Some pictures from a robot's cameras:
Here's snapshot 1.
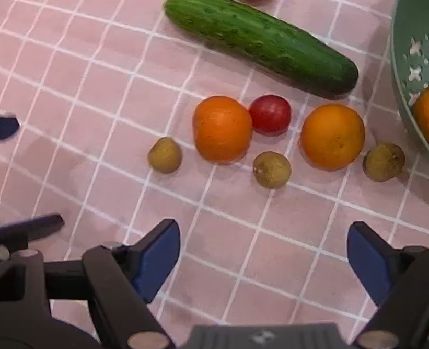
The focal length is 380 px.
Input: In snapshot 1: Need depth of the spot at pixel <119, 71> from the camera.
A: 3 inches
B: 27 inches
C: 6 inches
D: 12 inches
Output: D
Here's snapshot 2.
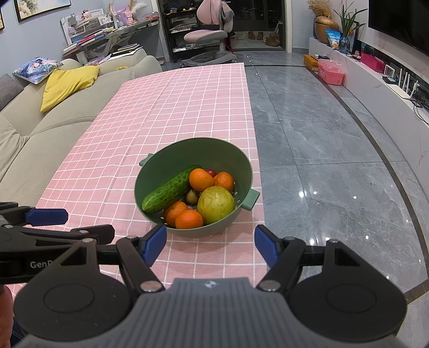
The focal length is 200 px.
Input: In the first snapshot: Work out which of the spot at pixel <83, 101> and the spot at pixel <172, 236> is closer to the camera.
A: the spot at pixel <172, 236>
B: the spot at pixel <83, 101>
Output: A
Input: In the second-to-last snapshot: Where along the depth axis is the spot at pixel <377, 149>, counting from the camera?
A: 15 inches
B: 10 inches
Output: B
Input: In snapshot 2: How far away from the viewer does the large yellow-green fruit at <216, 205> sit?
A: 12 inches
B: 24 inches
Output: A
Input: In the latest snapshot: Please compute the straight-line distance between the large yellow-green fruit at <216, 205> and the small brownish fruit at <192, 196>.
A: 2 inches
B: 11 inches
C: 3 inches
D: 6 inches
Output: C
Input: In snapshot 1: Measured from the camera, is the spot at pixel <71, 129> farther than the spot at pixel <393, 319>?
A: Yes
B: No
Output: A
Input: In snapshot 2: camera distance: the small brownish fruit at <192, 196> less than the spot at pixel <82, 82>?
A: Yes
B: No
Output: A
